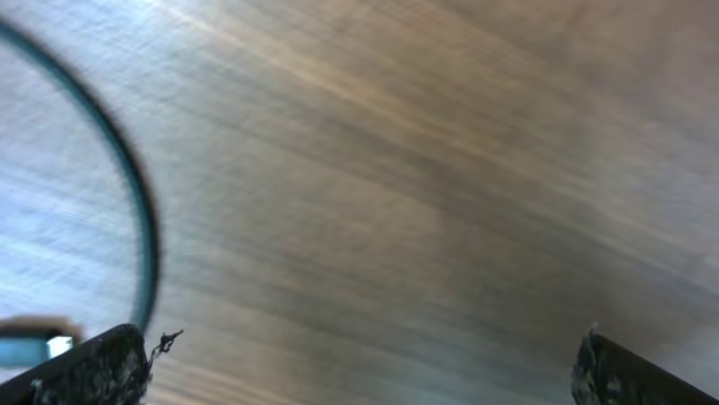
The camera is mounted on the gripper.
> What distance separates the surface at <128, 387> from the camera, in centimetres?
Around 9.0 cm
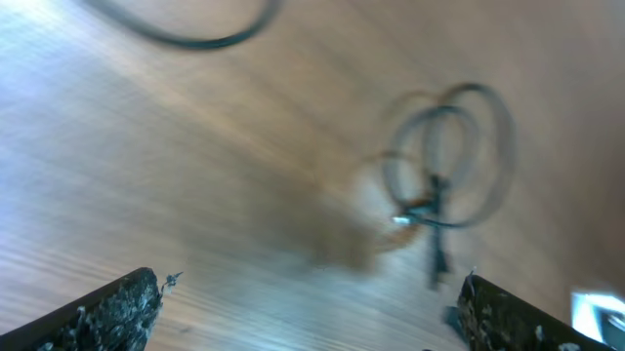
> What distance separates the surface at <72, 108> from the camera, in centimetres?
Around 19.6 cm
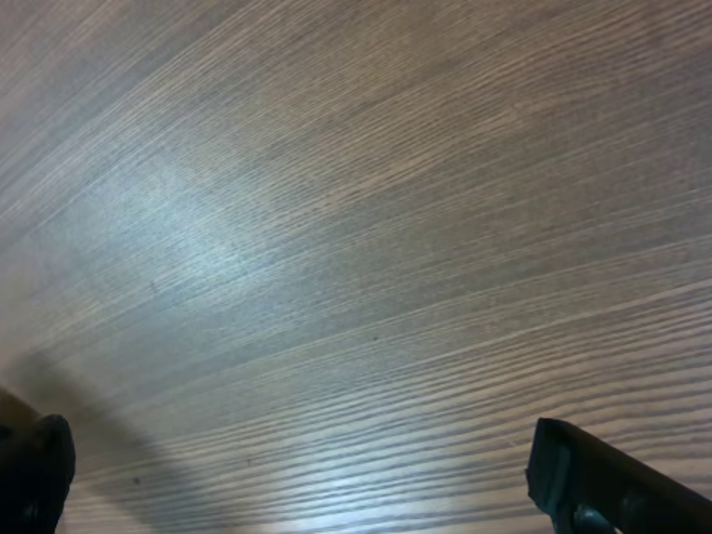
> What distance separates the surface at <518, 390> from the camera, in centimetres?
Around 32.5 cm
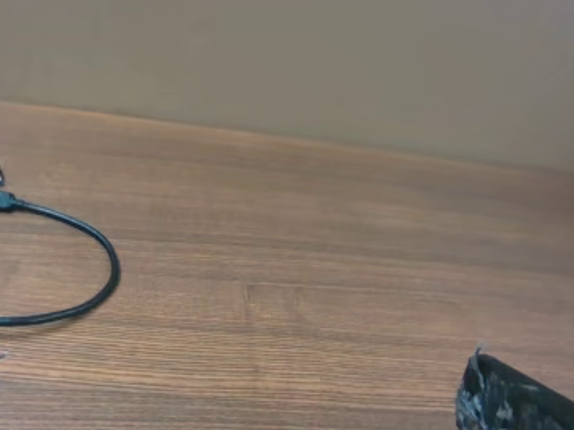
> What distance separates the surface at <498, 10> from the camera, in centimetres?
Around 60.0 cm
